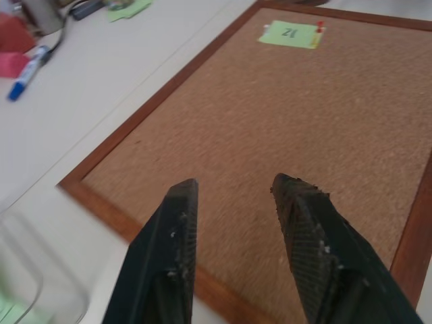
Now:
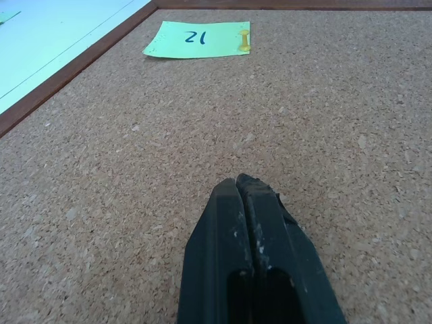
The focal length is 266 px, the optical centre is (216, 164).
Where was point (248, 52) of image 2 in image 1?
[314, 47]
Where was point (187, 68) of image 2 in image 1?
[279, 53]
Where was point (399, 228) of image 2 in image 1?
[358, 132]
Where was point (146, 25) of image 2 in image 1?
[254, 19]
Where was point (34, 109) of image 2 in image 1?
[199, 66]
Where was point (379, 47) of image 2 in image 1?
[389, 54]
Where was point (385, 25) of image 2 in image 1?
[401, 39]
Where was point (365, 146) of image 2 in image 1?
[358, 102]
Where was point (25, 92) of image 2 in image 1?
[184, 54]
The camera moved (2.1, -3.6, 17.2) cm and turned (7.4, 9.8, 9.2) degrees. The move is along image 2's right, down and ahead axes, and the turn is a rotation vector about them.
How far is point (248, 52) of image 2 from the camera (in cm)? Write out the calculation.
Same point in image 1: (314, 47)
Lens distortion: small
With the camera's turn undone = (314, 47) rotated by (-7.4, -9.8, -9.2) degrees = (246, 80)
Disparity in y = 80 - 52 = 28 px
Pixels from centre = 80 - 164 = -84 px
Depth = (focal length * move down - pixels from centre * move ahead) / disparity = (266 * (-3.6) - (-84) * 17.2) / 28 = (-957.6 - (-1444.8)) / 28 = 487.2 / 28 = 17.4 cm
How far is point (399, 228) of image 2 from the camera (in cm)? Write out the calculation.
Same point in image 1: (358, 132)
Lens distortion: too large to triangulate
Depth: about 8.9 cm
